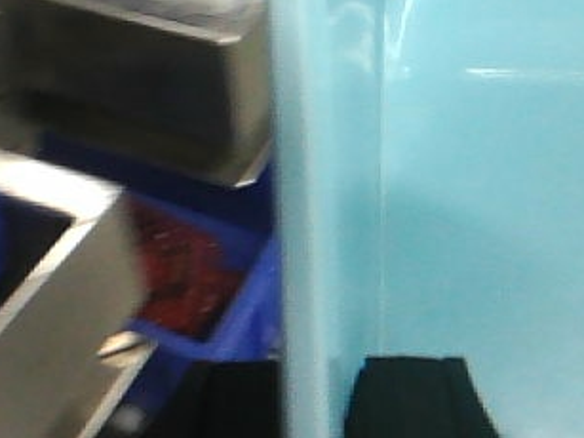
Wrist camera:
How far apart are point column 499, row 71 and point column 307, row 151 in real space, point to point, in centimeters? 11.8 centimeters
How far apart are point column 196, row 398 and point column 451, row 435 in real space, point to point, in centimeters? 2.7 centimeters
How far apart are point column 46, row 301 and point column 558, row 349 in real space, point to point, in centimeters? 22.3 centimeters
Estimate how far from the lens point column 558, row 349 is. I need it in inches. 7.1 inches
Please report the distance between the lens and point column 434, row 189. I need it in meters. 0.203 meters
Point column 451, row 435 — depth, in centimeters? 9.5 centimeters
